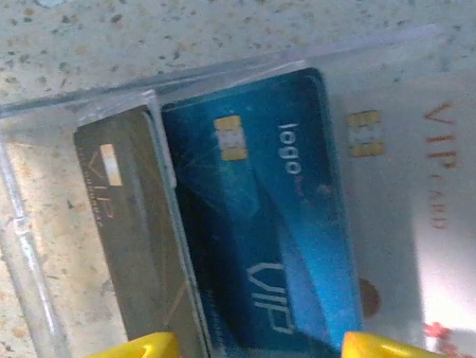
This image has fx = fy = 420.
The gripper lines up with the dark grey card @ (126, 228) by moving to the left.
To line up with the gripper, the white card @ (432, 204) should be shifted sideways, as seen in the image, to the left.
Measured against the white card @ (432, 204), the blue card @ (262, 236) falls to the left in the image.
